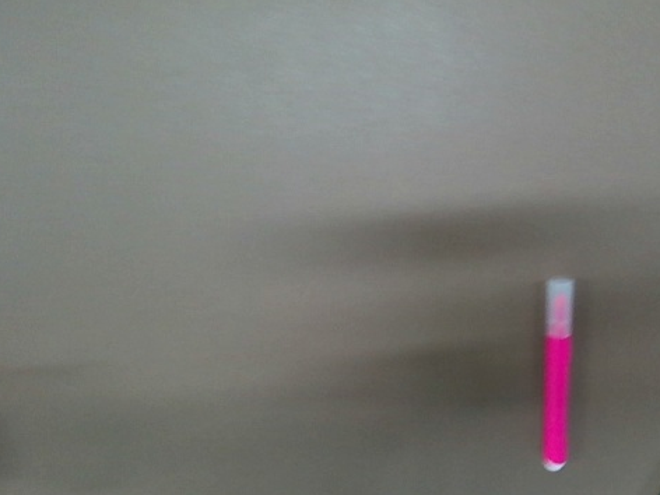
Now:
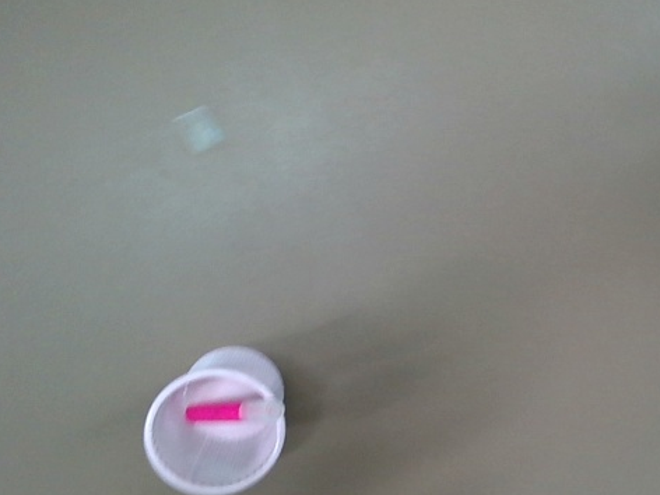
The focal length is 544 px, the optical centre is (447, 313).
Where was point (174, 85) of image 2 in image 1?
out of view
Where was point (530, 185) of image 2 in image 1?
[381, 268]
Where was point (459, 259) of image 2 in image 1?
[246, 341]
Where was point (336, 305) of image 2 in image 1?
[54, 351]
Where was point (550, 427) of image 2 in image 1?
out of view
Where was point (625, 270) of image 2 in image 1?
[503, 425]
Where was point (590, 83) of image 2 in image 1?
[525, 138]
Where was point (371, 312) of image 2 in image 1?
[104, 373]
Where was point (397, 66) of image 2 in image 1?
[200, 32]
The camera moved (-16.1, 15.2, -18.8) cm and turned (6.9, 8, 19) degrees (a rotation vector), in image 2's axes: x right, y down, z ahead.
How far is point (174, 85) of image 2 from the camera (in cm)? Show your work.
Same point in image 1: out of view, so can't triangulate
Depth ~ 41.9 cm
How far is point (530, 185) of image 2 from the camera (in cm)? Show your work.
Same point in image 1: (381, 268)
Lens distortion: small
With the camera's turn undone = (381, 268) rotated by (-6.9, -8, -19) degrees = (303, 370)
Parallax in x = 303 - 530 = -227 px
Pixels from centre = 303 - 447 = -144 px
Depth = (focal length * move right - pixels from centre * move ahead) / parallax = (544 * (-16.1) - (-144) * (-18.8)) / (-227) = (-8758.4 - 2707.2) / (-227) = -11465.6 / (-227) = 50.5 cm
